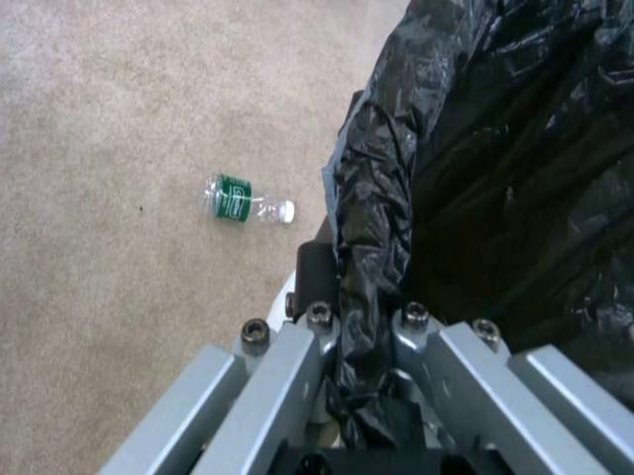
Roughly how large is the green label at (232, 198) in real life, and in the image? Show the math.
Real span ~ 4.9 cm
Edge pixels: (221, 197), (250, 200)
Span in the image = sqrt((250 - 221)**2 + (200 - 197)**2) = 29 px
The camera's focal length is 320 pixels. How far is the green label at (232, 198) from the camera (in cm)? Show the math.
Depth = focal length * real span / span in the image = 320 * 4.9 / 29 = 54.1 cm
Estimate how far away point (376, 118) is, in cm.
11.4
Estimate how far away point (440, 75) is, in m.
0.119
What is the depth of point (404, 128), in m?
0.113
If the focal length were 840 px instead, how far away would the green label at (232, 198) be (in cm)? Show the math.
Depth = focal length * real span / span in the image = 840 * 4.9 / 29 = 141.9 cm
